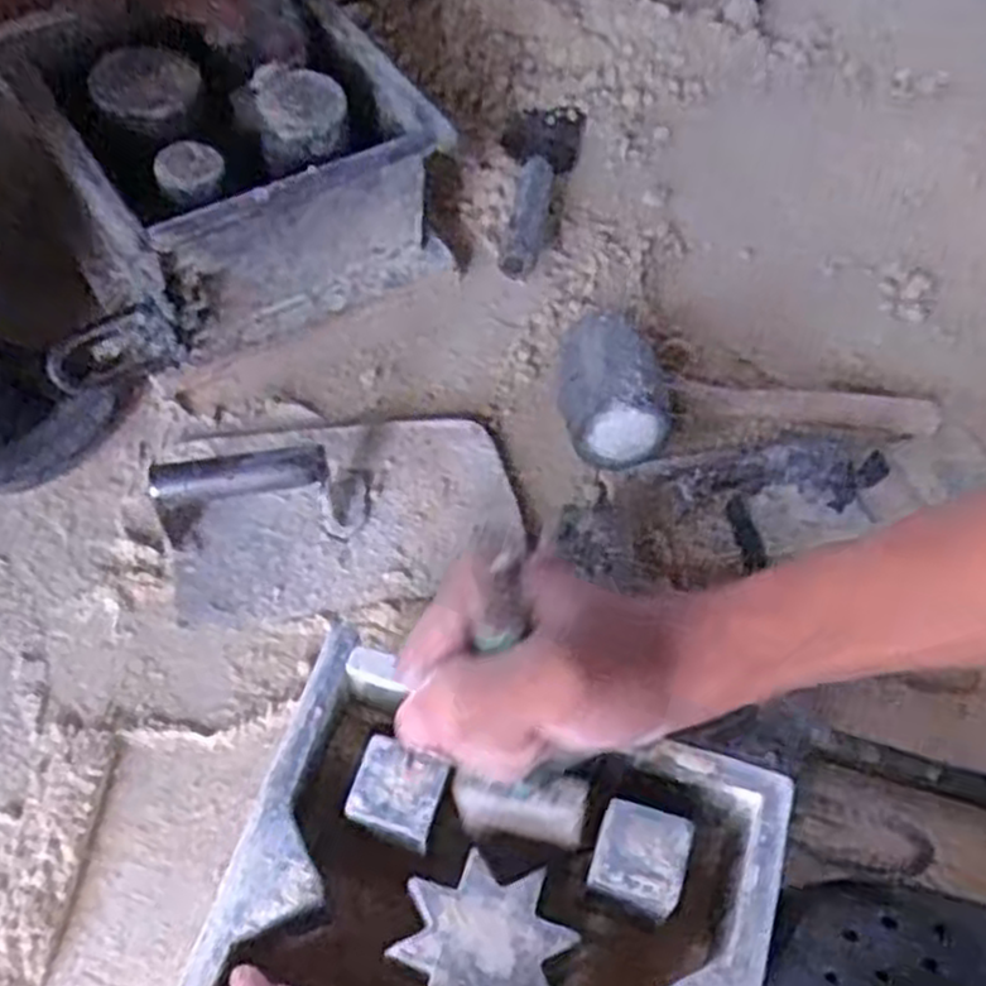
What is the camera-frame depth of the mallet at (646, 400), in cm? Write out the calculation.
Edges: (565, 332), (930, 434)
Physical size parallel to the image plane ≈ 27.5 cm
Size in the image = √((930 - 565)² + (434 - 332)²) = 379 px
Focal length ≈ 980 px
Distance = focal length · physical size / size in the image = 980 · 27.5 / 379 = 71.1 cm
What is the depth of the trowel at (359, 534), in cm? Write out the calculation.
Edges: (164, 536), (520, 499)
Physical size parallel to the image plane ≈ 22.9 cm
Size in the image = √((520 - 164)² + (536 - 499)²) = 358 px
Distance = focal length · physical size / size in the image = 980 · 22.9 / 358 = 62.7 cm
